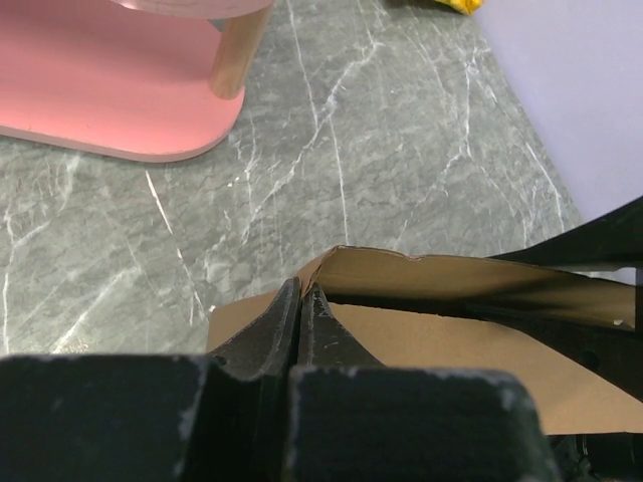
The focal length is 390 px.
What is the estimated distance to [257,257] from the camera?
0.38 m

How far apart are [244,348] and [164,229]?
0.29 meters

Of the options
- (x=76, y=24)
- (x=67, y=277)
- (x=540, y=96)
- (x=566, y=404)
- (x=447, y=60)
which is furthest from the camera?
(x=540, y=96)

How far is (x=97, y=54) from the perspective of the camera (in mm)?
337

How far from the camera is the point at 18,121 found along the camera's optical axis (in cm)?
29.7

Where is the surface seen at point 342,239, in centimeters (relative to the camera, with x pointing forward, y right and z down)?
(42.1, 2.3, -0.4)

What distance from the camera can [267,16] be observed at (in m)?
0.30

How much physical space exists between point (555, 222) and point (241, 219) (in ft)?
1.58

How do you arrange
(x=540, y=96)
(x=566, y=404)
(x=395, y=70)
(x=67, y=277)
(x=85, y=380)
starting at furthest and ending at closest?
(x=540, y=96)
(x=395, y=70)
(x=67, y=277)
(x=566, y=404)
(x=85, y=380)

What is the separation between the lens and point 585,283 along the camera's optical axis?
19.4cm

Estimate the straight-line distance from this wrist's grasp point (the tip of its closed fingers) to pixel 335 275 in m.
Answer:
0.04

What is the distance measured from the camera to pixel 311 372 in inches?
1.32

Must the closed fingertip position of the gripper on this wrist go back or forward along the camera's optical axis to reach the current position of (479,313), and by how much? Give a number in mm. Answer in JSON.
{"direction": "forward", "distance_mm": 59}

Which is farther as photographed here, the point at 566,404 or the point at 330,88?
the point at 330,88

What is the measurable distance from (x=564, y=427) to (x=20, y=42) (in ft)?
1.58

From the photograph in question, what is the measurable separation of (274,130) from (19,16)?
23.3 centimetres

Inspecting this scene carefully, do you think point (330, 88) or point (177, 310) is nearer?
point (177, 310)

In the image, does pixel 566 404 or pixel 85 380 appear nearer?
pixel 85 380

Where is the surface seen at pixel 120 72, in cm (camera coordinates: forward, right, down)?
(34.1, -17.5, -14.9)

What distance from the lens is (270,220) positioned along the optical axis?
39.2cm

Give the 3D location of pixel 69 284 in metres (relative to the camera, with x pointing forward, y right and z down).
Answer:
(0.303, -0.195, 0.032)

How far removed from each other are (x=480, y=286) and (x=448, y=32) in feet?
1.87

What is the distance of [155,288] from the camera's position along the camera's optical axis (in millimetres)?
328

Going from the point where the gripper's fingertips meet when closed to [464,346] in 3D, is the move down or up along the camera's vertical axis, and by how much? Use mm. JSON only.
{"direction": "down", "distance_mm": 36}

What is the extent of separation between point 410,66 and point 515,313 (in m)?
0.46

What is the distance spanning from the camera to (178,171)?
1.204 feet

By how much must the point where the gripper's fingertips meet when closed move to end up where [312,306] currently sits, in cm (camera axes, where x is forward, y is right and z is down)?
(-3.7, 0.4, 0.0)
